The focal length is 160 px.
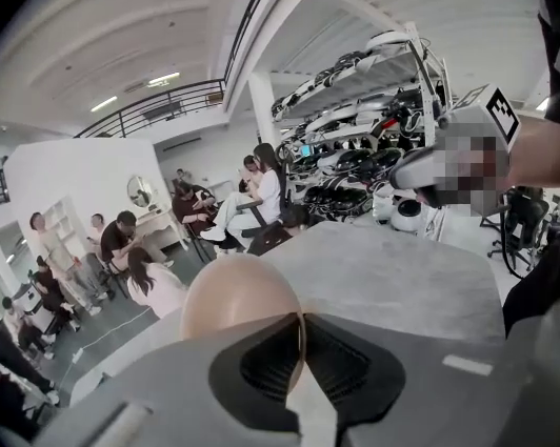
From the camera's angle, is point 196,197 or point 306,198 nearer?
point 196,197

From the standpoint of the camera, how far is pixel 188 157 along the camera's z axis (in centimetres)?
457.6

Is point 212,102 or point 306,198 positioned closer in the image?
point 306,198

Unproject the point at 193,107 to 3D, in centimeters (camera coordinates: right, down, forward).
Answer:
(-257.9, -336.3, 390.1)

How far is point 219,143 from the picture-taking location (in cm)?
484.9

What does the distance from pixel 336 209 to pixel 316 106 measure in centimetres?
131.2

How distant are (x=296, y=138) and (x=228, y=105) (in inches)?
122.18

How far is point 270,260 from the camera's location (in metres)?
0.527

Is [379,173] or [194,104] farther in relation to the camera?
[194,104]

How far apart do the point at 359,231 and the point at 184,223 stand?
6.273 ft

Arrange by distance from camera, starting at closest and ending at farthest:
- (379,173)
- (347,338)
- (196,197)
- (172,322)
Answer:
(347,338), (172,322), (379,173), (196,197)

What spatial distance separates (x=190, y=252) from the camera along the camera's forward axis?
2592mm

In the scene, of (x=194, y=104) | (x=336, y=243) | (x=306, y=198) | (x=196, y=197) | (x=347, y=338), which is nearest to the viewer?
(x=347, y=338)

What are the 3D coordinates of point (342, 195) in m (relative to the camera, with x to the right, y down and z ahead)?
(0.678, -0.321, 1.653)

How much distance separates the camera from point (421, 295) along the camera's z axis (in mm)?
241

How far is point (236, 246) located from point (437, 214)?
85.52 inches

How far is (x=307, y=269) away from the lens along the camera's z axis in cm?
43.3

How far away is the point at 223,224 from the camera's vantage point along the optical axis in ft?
5.175

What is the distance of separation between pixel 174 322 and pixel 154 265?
1.045 metres

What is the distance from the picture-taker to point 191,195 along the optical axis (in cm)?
177.3

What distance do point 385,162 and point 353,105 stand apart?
1.822 feet

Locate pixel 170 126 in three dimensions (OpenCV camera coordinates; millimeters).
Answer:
(-2880, -2516, 3465)

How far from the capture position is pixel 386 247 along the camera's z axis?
419 millimetres
